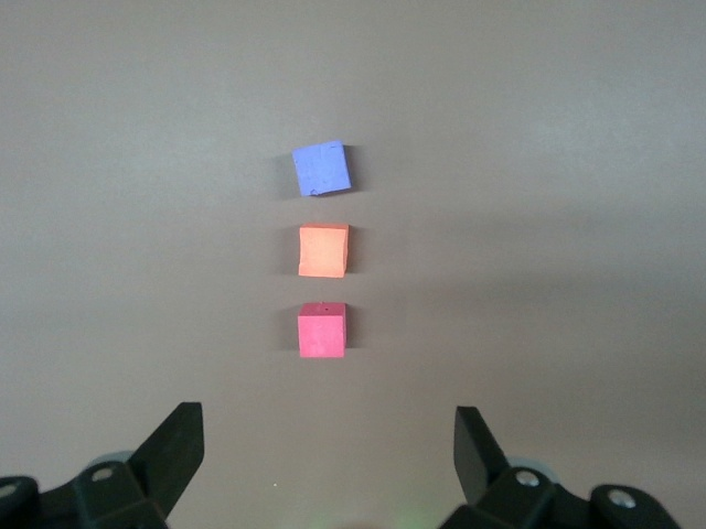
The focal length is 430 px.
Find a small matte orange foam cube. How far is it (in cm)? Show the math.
Location: (322, 241)
Opposite edges: (322, 277), (324, 224)
Size in pixels = √((324 − 322)² + (277 − 224)²) = 53 px
Real size ≈ 6.8 cm
Distance from the camera = focal length × real size / size in pixels = 430 × 6.8 / 53 = 55.2 cm
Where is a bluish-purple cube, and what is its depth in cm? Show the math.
Location: (322, 170)
Opposite edges: (297, 173), (346, 164)
Size in pixels = √((346 − 297)² + (173 − 164)²) = 50 px
Real size ≈ 6.1 cm
Distance from the camera = focal length × real size / size in pixels = 430 × 6.1 / 50 = 52.5 cm
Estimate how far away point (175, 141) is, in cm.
58.2
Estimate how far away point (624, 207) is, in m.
0.587
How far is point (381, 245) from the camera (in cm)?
60.5
